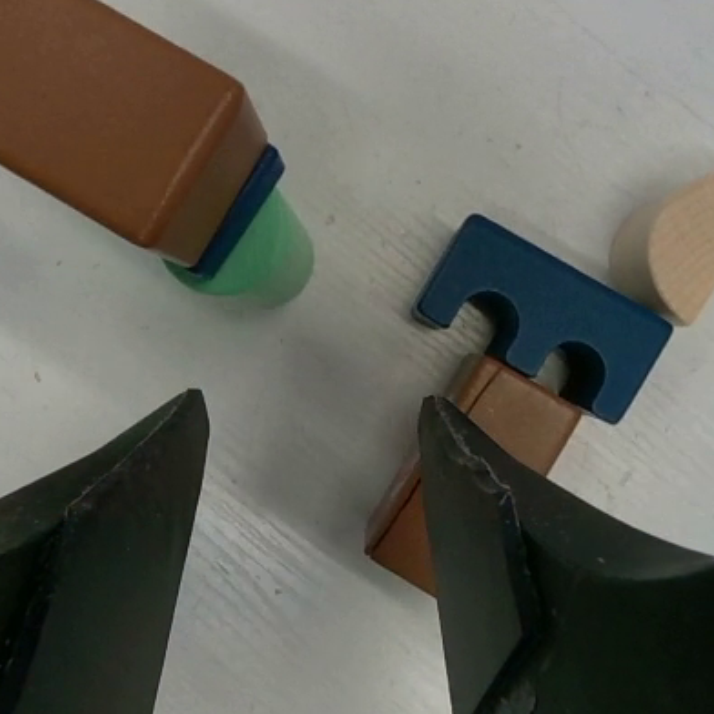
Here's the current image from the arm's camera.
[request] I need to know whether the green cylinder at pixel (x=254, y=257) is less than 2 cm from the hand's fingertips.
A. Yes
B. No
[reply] B. No
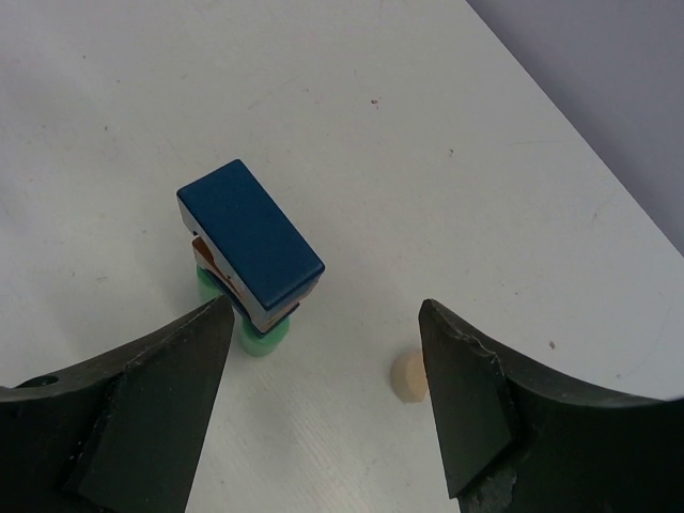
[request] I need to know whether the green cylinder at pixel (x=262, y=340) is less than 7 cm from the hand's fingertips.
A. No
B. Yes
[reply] A. No
